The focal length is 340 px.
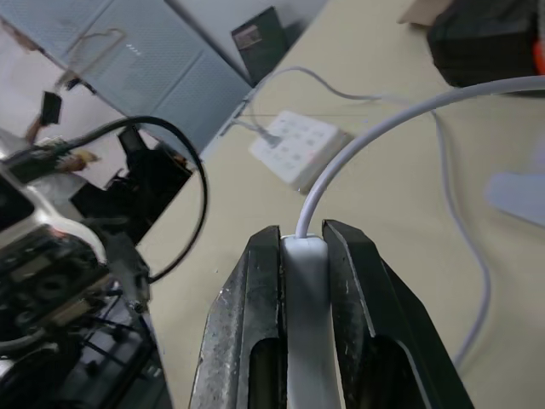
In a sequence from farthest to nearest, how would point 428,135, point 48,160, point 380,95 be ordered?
1. point 380,95
2. point 428,135
3. point 48,160

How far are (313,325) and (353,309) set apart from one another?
0.069 ft

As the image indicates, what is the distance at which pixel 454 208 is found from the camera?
0.246m

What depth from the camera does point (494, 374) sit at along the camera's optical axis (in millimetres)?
172

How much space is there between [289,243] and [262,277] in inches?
0.82

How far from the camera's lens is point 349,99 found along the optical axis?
0.448m

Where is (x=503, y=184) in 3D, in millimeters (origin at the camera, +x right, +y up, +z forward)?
(151, 14, 213)

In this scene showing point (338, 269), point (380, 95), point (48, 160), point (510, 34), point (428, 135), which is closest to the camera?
point (338, 269)

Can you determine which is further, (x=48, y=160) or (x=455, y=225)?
(x=455, y=225)

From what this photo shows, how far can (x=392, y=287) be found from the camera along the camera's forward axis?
67mm

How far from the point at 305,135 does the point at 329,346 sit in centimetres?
35.8

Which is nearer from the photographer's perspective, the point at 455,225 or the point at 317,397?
the point at 317,397

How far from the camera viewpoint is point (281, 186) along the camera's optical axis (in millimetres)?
439

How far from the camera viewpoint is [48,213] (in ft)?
0.630

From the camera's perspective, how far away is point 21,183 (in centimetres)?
18.0

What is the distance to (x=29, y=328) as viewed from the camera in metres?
0.197

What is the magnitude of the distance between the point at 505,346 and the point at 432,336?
0.520 ft

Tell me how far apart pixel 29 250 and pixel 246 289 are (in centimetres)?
17.6

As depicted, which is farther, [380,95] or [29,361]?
[380,95]

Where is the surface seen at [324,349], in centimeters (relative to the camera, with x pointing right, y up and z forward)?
(1.4, -3.6, 8.4)

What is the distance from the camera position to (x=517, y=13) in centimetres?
22.6

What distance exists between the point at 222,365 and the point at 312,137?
36.8 centimetres

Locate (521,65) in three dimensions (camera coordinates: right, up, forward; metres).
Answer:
(0.182, 0.101, 0.239)
